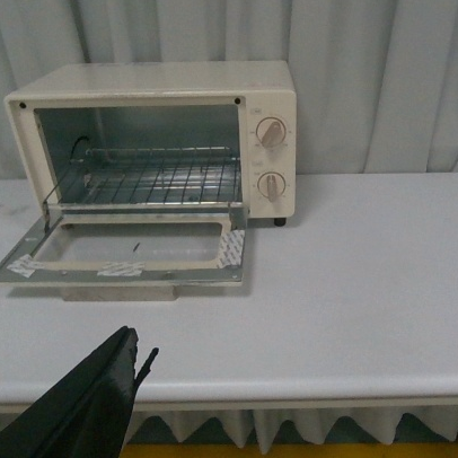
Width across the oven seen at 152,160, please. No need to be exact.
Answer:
It's about 35 cm across.
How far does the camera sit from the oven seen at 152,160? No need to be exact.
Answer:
It's roughly 75 cm from the lens.
